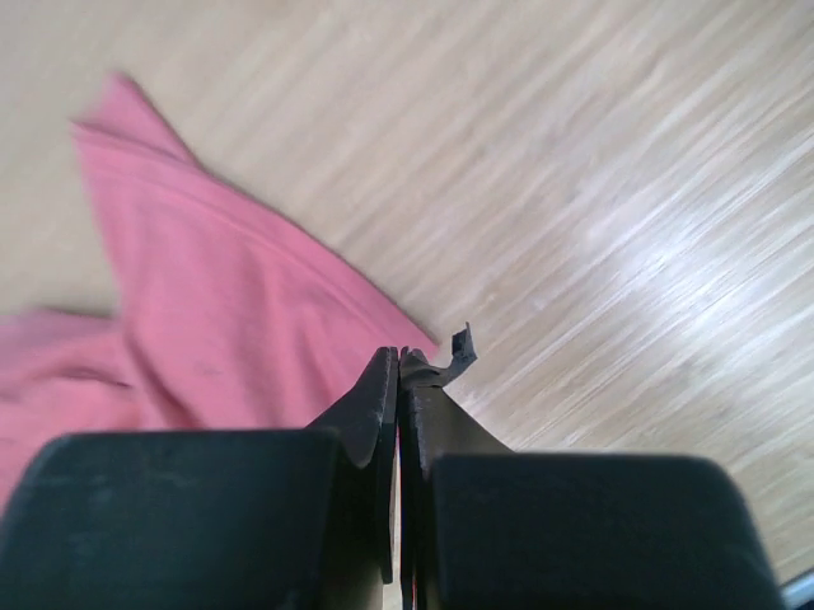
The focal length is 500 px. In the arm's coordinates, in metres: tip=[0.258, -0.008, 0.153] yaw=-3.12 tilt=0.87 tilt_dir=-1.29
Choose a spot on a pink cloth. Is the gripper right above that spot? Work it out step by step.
Pink cloth: pixel (244, 327)
Spot straight below the gripper: (475, 327)
Gap right in the image ~ -0.149 m
Gap up in the image ~ -0.006 m
Image right, in the arm's axes = (cos(yaw), sin(yaw)) = (cos(-3.12), sin(-3.12)) = (-1.000, -0.022)
Image up, in the arm's axes = (-sin(yaw), cos(yaw)) = (0.022, -1.000)
Move = gap right * image right + gap up * image up = -0.149 * (-1.000, -0.022) + (-0.006) * (0.022, -1.000) = (0.149, 0.009) m
New position = tip + move = (0.258, -0.008) + (0.149, 0.009) = (0.407, 0.001) m
Distance to move = sqrt(0.149**2 + 0.009**2) = 0.149 m
Lined up (within 0.02 m)? 0.149 >= 0.02, so no
